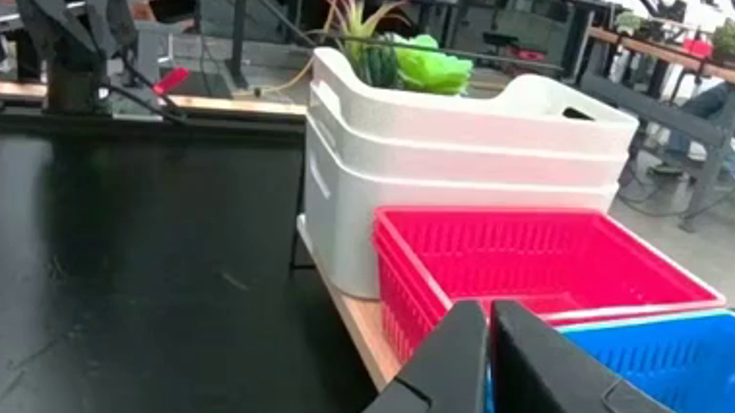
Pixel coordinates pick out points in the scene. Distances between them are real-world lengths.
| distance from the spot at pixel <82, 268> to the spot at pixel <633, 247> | 0.36 meters. |
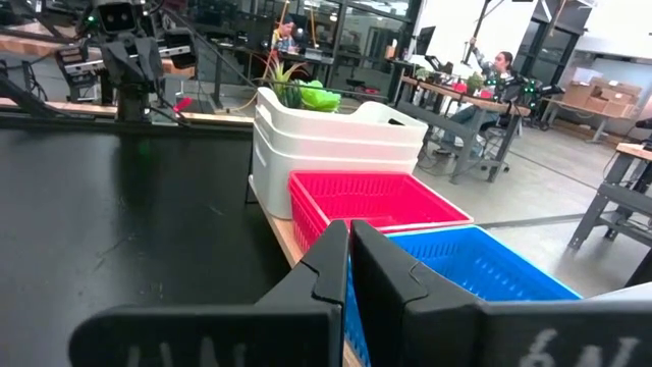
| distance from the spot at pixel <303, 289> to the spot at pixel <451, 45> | 4.72 meters. |
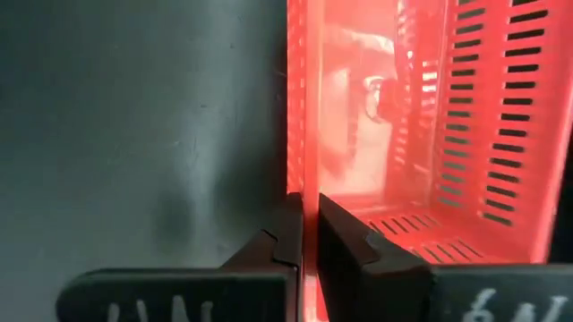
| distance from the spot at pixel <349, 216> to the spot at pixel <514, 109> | 0.13 meters. |
